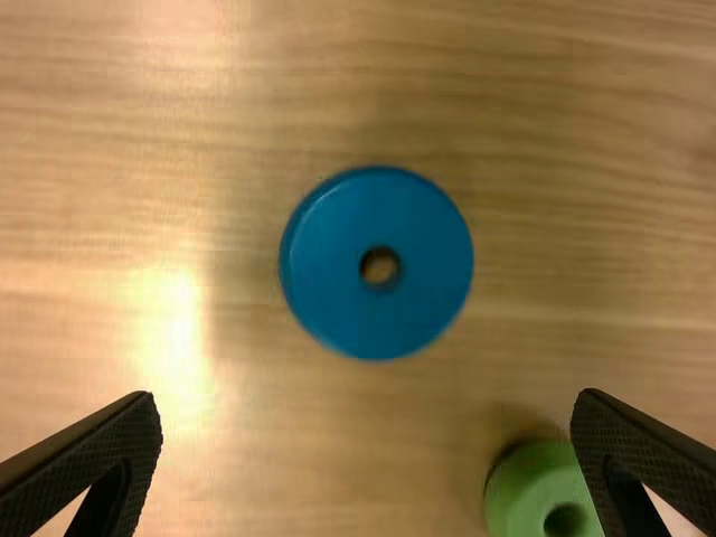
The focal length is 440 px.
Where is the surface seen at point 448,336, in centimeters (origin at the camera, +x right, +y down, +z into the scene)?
(3.3, 2.7, 16.9)

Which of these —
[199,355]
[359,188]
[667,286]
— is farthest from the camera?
[667,286]

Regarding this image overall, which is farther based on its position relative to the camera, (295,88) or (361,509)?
(361,509)

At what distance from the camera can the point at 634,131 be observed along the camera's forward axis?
0.548 ft

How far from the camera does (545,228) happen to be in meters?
0.168

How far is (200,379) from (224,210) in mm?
62

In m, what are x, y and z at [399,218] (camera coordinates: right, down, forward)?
(0.012, -0.015, 0.140)

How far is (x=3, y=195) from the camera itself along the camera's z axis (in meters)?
0.141

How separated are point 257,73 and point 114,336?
103 mm

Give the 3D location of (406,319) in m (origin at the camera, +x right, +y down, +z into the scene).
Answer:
(0.015, 0.018, 0.145)

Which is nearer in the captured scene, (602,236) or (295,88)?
(295,88)

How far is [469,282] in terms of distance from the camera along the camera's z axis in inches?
5.75

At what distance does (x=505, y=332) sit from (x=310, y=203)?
9.3 centimetres

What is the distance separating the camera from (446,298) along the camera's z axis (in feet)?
0.479

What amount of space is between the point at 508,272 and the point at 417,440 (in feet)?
0.247

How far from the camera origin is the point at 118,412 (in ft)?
0.243

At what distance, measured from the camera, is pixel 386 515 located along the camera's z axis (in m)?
0.177

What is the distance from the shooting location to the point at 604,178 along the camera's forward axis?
0.551 feet

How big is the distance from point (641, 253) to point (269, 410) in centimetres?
15.9

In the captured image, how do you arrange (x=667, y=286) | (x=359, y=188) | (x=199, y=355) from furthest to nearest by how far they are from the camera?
(x=667, y=286) → (x=199, y=355) → (x=359, y=188)

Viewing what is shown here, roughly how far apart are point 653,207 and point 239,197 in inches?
6.30

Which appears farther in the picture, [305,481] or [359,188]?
[305,481]

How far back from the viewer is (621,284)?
176 mm
